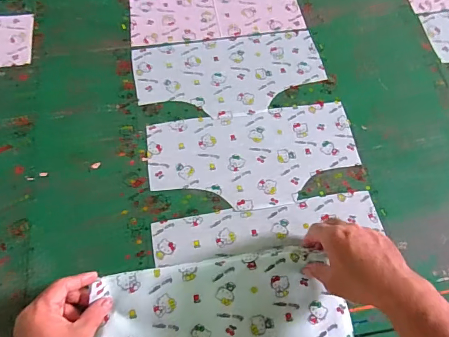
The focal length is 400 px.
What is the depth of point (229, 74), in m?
0.695
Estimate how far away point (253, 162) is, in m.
0.624
